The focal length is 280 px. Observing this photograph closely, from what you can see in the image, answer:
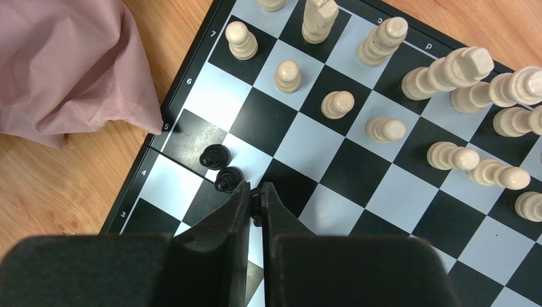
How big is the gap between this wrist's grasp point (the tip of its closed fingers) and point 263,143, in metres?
0.031

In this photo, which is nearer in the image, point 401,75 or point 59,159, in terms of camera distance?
point 401,75

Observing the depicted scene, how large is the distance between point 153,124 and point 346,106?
0.345 feet

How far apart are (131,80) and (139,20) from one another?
0.059 metres

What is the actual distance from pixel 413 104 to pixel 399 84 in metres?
0.014

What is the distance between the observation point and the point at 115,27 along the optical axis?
0.153 m

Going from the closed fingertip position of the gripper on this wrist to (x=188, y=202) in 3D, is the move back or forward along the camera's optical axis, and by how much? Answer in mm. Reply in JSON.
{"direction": "forward", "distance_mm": 26}

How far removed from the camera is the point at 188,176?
0.173m

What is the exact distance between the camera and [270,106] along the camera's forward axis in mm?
166

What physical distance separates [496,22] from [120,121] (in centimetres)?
25.2

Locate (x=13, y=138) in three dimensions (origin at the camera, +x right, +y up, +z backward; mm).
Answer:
(-187, 10, -199)

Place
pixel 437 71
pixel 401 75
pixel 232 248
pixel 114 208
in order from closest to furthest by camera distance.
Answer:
pixel 232 248
pixel 437 71
pixel 401 75
pixel 114 208

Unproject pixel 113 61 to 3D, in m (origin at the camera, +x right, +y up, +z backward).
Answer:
(-0.098, 0.057, -0.172)

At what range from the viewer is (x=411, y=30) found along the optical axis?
15.7 cm

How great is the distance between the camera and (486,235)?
0.529ft

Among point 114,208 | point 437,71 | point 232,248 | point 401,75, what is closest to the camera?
point 232,248

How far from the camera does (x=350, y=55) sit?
0.525ft

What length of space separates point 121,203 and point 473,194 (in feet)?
0.714

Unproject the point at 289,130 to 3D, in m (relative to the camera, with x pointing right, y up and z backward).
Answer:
(0.013, 0.013, -0.166)

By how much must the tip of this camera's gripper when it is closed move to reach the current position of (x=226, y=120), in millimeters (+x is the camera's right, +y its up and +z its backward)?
(-20, 39, -20)

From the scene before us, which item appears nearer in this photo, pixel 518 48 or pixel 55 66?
pixel 55 66

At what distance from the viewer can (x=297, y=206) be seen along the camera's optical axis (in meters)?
0.169

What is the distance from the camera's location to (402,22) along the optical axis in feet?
0.384

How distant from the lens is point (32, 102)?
0.515 feet

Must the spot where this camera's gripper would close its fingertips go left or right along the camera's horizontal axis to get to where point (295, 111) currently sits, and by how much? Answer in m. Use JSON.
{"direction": "right", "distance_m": 0.022}

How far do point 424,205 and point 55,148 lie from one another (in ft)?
0.826

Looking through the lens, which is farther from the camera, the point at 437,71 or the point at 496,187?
the point at 496,187
